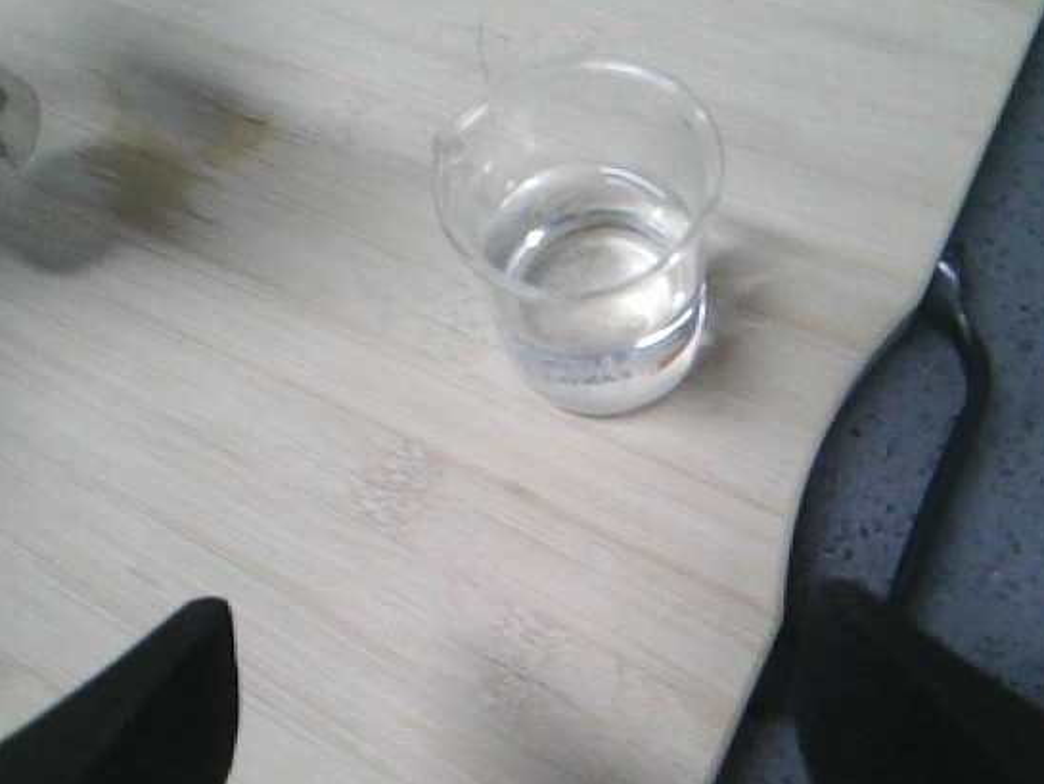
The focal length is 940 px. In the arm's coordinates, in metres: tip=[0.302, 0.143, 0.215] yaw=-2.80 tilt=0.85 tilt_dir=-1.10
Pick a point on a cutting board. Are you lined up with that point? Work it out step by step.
Cutting board: at (205, 365)
Spot straight below the gripper: (587, 734)
Offset right in the picture ≈ -0.085 m
Offset up in the picture ≈ 0.086 m
Picture right, in the arm's axes = (cos(yaw), sin(yaw)) = (cos(-2.80), sin(-2.80)) = (-0.942, -0.335)
Picture up, in the arm's axes = (-sin(yaw), cos(yaw)) = (0.335, -0.942)
Move = offset right × picture right + offset up × picture up = -0.085 × (-0.942, -0.335) + 0.086 × (0.335, -0.942) = (0.109, -0.053) m
New position = tip + move = (0.302, 0.143) + (0.109, -0.053) = (0.411, 0.090) m
Distance to move = √(0.109² + (-0.053)²) = 0.121 m
Lined up (within 0.02 m)? 0.121 ≥ 0.02, so no
